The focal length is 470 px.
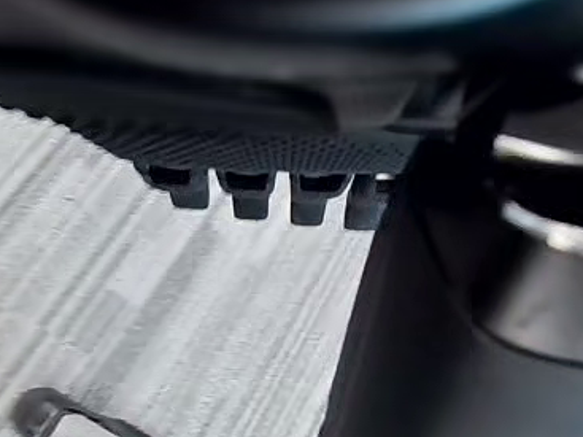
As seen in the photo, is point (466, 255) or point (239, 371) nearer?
point (466, 255)

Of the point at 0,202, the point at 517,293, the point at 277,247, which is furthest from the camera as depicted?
the point at 277,247

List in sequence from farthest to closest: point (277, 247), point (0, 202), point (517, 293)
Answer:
point (277, 247) > point (0, 202) > point (517, 293)

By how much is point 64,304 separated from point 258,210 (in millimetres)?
444

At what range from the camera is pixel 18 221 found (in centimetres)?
51.4

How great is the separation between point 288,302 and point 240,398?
13.6cm

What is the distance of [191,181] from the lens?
11.0 centimetres

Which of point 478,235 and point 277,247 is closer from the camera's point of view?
point 478,235

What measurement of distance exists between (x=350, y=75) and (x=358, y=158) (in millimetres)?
20

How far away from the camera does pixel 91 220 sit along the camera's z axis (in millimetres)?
543

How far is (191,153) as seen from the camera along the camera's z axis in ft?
0.243

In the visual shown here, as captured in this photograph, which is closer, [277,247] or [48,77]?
[48,77]

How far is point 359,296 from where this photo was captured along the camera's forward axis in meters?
0.065

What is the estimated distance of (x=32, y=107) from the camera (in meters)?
0.062

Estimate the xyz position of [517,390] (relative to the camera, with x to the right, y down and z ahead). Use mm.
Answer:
(21, 16, 43)

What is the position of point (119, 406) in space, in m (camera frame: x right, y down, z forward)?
(-0.195, 0.212, 0.510)

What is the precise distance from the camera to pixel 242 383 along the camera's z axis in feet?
1.859

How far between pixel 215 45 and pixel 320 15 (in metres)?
0.011

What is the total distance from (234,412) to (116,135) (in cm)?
54.9

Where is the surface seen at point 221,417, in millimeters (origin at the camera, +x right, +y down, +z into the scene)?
(-86, 242, 548)

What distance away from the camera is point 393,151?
0.210 ft

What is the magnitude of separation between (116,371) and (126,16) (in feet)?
1.766

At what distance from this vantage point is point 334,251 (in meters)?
0.658
